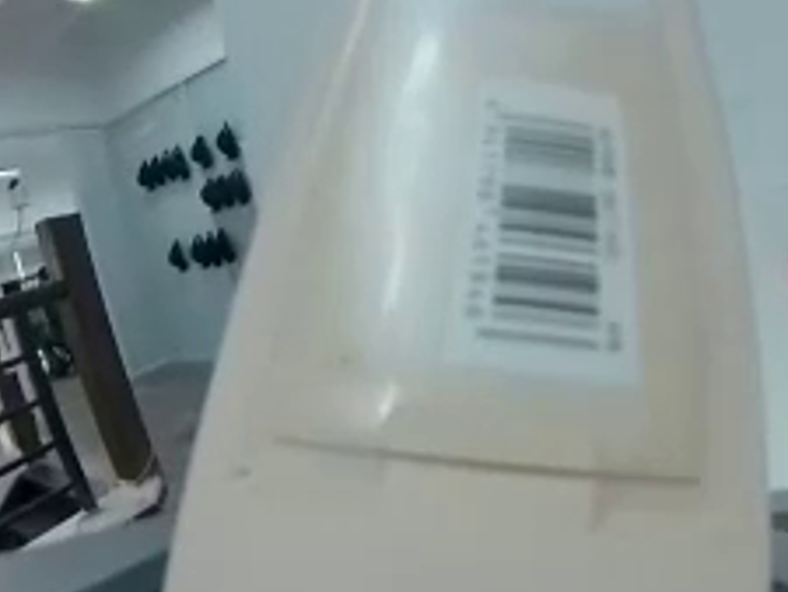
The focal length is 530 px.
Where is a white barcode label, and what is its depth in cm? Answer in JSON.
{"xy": [548, 281], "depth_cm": 7.7}
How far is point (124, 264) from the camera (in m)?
4.668
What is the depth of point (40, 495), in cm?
234.8
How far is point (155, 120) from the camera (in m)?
4.223
